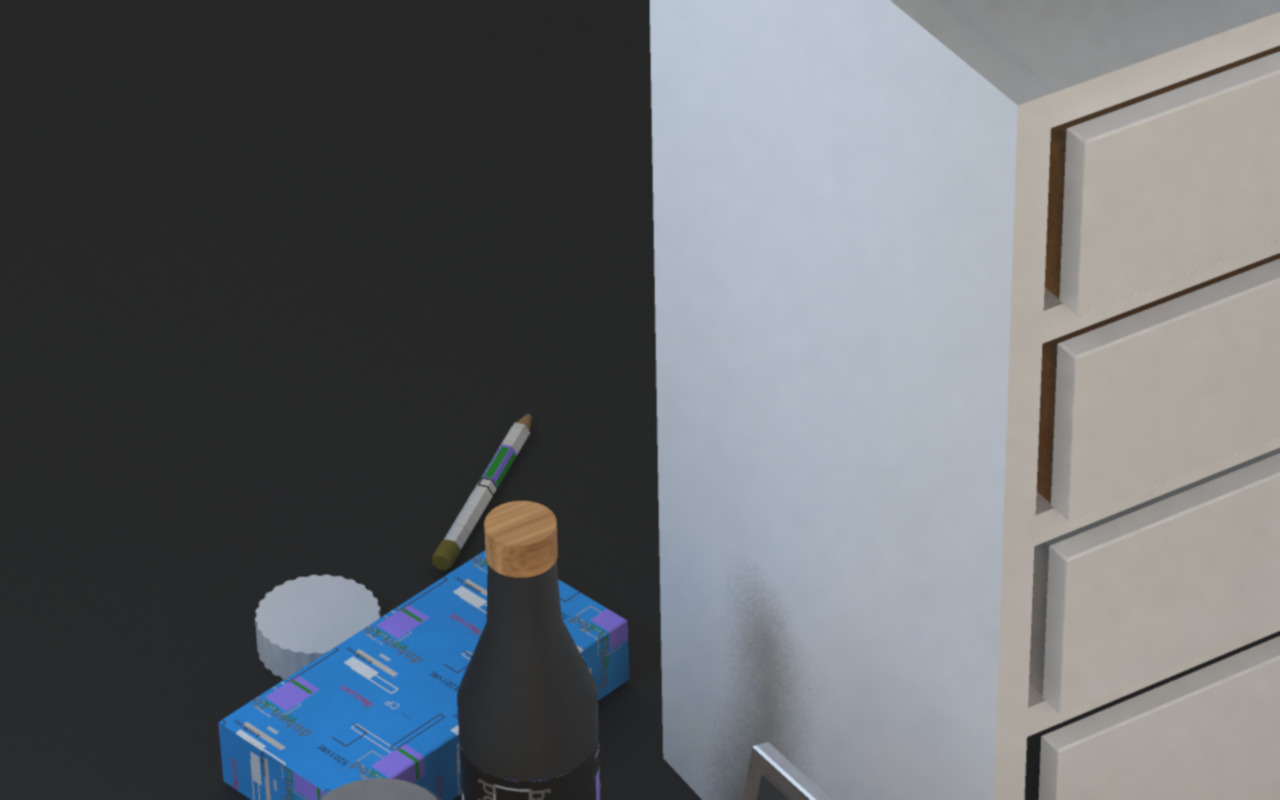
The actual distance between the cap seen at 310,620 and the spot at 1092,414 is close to 0.56 meters.
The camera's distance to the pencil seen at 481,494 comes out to 2.46 meters.
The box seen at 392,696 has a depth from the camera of 2.29 meters.
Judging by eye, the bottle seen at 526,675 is 2.10 meters from the camera.
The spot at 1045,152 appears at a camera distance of 1.85 meters.
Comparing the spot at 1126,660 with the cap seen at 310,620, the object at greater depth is the cap seen at 310,620.
